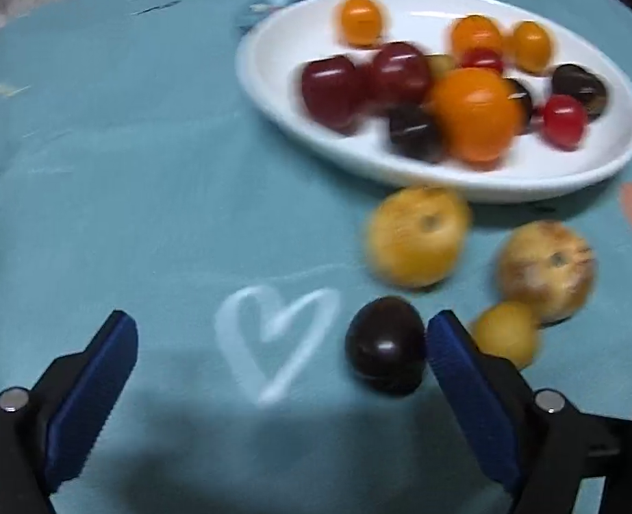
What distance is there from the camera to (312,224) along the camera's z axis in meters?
0.185

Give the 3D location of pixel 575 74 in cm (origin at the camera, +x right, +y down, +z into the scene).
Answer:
(16.6, -10.6, 20.9)

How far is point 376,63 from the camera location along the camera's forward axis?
199 mm

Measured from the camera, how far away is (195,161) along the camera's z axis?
0.698 ft

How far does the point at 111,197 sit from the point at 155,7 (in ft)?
0.958

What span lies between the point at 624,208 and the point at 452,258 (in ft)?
0.411

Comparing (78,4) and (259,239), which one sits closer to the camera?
(259,239)

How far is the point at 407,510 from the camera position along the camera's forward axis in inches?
4.42

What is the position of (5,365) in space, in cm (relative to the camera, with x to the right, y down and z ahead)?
(-12.6, 5.1, 13.7)

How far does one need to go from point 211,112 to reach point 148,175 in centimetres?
6.2

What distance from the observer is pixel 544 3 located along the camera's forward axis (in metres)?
0.354

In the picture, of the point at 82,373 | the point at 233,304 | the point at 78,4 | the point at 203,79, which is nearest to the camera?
the point at 82,373

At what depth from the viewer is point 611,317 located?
0.146 meters

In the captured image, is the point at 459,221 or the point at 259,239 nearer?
the point at 459,221

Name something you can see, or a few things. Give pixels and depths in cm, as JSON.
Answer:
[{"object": "dark plum", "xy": [385, 345], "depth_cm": 12.5}, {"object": "white plate", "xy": [591, 155], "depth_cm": 19.7}]

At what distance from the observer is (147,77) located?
27.4cm

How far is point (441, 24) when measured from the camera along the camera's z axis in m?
0.296
